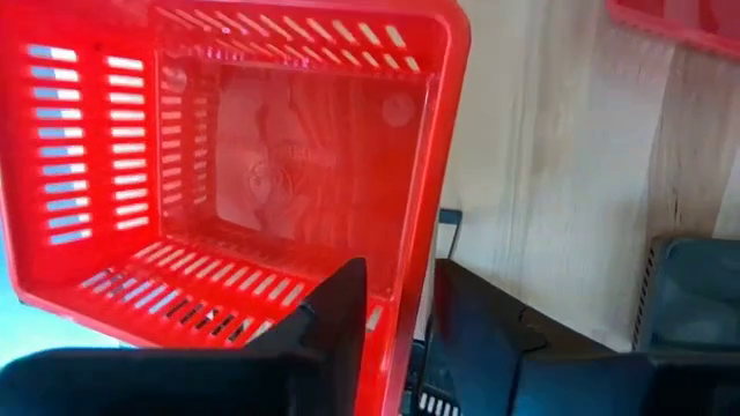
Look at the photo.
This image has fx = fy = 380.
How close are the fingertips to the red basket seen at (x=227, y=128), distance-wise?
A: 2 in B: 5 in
B: 5 in
